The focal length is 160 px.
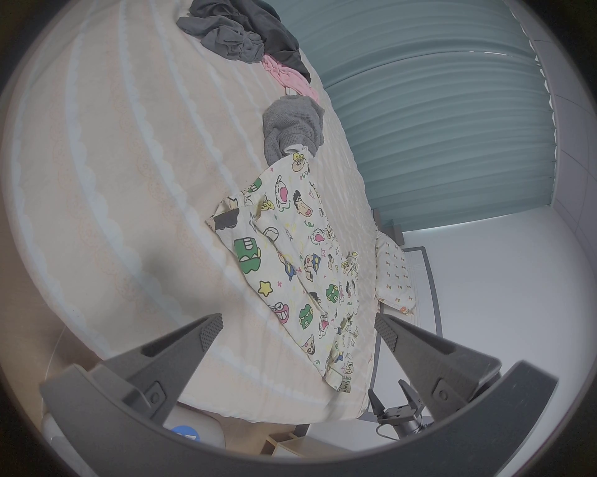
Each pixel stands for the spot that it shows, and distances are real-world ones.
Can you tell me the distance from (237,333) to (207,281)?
3.11 inches

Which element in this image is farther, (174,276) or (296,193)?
(296,193)

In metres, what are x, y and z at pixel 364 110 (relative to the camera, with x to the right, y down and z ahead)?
(0.570, -1.097, 1.094)

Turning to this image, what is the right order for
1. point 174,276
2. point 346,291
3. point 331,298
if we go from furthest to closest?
point 346,291, point 331,298, point 174,276

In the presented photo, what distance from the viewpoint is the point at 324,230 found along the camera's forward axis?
393 millimetres

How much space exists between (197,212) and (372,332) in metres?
1.05

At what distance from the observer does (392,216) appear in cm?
169.8

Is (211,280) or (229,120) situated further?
(229,120)

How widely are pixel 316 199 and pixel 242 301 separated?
0.924 ft

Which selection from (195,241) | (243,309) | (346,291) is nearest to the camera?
(195,241)

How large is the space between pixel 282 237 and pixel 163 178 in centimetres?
17.0

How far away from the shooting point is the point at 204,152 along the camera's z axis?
17.9cm

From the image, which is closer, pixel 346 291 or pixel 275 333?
pixel 275 333

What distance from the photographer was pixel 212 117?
0.19 m

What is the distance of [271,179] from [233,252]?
15.1 centimetres

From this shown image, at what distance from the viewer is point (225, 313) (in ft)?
0.57

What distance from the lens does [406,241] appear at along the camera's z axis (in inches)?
61.72

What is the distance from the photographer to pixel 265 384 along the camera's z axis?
19.1 cm

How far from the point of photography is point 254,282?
0.672 ft

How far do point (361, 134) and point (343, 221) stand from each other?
116.1 centimetres

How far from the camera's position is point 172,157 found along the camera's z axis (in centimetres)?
14.3

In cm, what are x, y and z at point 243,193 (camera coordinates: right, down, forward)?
(-7.9, -6.6, 22.5)

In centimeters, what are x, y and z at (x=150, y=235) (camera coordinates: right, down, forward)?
(-14.0, -0.3, 12.1)
